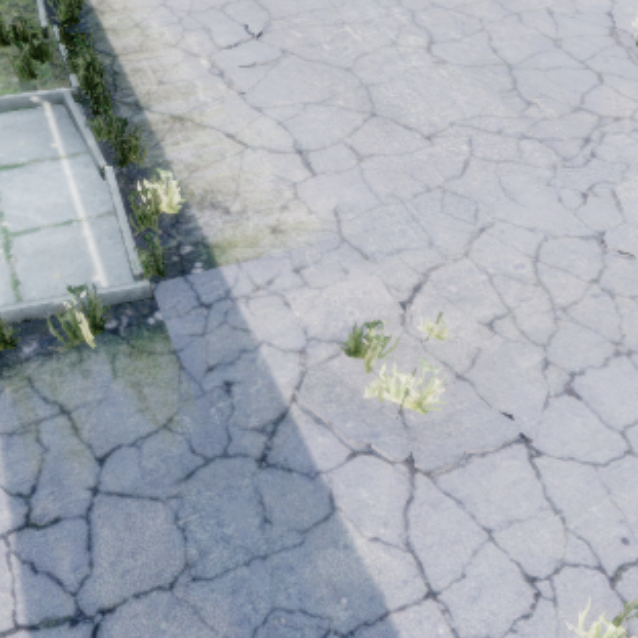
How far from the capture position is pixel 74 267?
17.7ft

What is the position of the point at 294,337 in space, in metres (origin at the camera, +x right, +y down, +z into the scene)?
(-0.19, 0.15, 5.04)

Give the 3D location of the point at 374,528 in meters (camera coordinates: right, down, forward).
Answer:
(0.34, 1.30, 4.04)

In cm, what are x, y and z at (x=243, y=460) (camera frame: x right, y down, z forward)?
(-50, 94, 430)

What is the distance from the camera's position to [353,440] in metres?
4.35

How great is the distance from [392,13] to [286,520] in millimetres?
7429

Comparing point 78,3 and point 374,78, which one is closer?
point 374,78

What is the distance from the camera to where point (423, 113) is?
7342 mm

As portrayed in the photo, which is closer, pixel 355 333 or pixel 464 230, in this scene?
pixel 355 333

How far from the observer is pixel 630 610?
3496 millimetres

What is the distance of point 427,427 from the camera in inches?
179

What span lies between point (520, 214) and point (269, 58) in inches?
144

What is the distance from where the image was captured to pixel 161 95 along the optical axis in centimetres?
728

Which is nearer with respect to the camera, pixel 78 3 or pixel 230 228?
pixel 230 228

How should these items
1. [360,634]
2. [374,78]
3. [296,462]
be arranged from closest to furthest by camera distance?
[360,634] < [296,462] < [374,78]

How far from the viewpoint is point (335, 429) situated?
14.5 feet

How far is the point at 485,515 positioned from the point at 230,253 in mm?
2963

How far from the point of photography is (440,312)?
15.9ft

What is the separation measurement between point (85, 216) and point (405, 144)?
329 cm

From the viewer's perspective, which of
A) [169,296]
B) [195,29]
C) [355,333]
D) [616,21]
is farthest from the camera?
[616,21]

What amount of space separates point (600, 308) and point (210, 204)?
3516 mm

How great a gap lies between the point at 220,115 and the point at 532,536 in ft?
17.1

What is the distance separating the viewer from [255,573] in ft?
12.5
